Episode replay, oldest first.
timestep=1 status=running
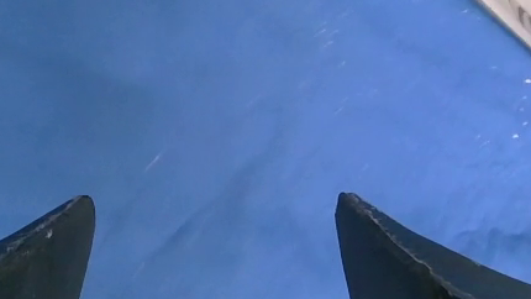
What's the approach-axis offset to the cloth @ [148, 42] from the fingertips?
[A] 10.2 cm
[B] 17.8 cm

[A] 10.2 cm

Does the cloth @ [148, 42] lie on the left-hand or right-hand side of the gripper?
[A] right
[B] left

[B] left

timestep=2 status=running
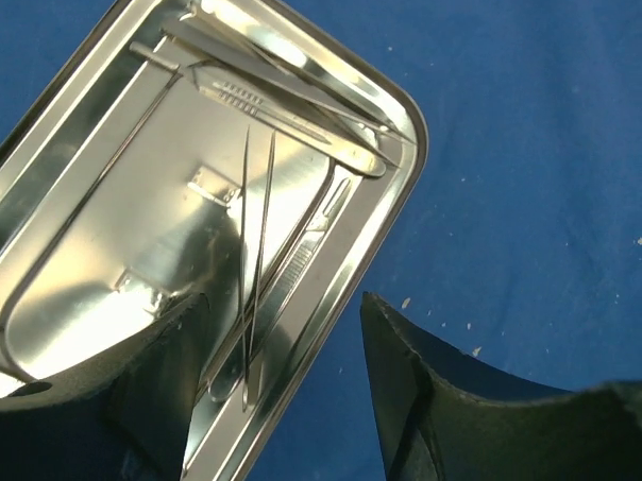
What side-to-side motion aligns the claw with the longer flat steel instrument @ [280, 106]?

left by 0.5 cm

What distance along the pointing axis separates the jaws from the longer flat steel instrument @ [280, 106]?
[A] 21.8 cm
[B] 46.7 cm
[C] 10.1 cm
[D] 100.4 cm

[C] 10.1 cm

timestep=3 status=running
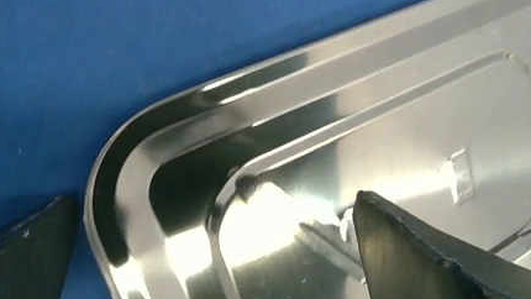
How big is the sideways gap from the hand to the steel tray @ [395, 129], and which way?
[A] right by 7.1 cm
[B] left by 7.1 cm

[A] right by 7.1 cm

